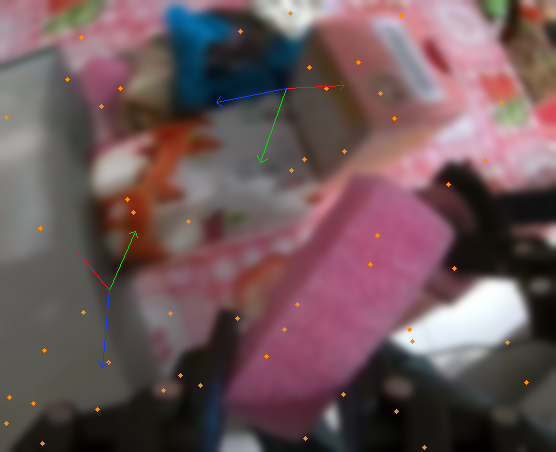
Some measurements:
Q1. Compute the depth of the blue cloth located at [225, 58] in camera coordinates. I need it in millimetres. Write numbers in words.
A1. Two hundred sixty-five millimetres.

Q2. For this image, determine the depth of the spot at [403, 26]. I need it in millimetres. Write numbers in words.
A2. One hundred ninety-one millimetres.

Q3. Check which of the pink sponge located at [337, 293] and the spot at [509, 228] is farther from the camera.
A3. The spot at [509, 228].

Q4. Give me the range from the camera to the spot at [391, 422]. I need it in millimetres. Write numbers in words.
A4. Seventy-three millimetres.

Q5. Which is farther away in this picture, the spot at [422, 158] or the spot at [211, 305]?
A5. The spot at [422, 158].

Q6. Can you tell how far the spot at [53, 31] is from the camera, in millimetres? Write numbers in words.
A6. Three hundred nine millimetres.

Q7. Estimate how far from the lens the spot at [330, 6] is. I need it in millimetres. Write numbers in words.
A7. Three hundred seventy-three millimetres.

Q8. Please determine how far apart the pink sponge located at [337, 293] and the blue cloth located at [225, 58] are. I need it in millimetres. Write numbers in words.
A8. Two hundred forty-one millimetres.

